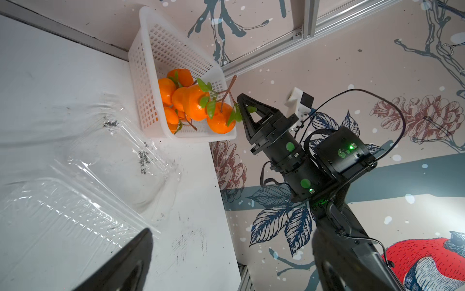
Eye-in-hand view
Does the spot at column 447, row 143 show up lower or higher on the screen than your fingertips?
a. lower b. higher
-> b. higher
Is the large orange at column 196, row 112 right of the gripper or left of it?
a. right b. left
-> b. left
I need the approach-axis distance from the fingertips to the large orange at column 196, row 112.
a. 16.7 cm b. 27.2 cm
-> b. 27.2 cm
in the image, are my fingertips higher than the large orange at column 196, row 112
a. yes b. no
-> b. no
